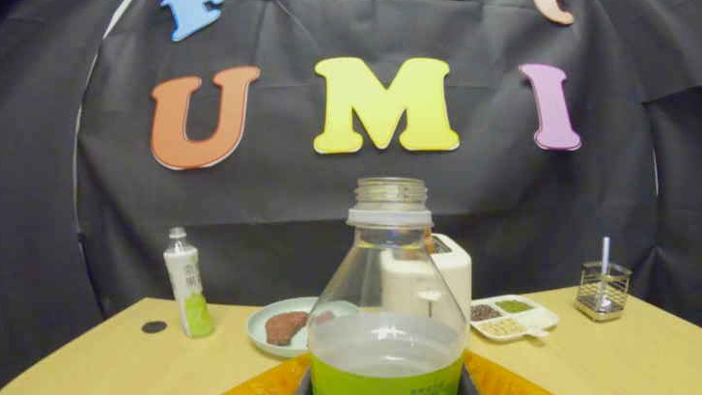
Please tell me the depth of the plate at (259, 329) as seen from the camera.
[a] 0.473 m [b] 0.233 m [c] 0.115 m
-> [a] 0.473 m
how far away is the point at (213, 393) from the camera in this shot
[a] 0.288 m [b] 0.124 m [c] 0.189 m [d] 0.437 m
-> [a] 0.288 m
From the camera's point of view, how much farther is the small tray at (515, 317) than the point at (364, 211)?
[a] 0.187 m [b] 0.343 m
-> [b] 0.343 m
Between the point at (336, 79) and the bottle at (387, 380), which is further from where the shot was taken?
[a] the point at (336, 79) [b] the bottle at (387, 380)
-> [a] the point at (336, 79)
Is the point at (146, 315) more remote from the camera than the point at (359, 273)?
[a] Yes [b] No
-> [a] Yes
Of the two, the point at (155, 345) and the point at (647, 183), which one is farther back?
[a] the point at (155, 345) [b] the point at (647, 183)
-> [b] the point at (647, 183)
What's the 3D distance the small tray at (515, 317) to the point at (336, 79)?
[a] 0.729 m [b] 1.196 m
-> [a] 0.729 m
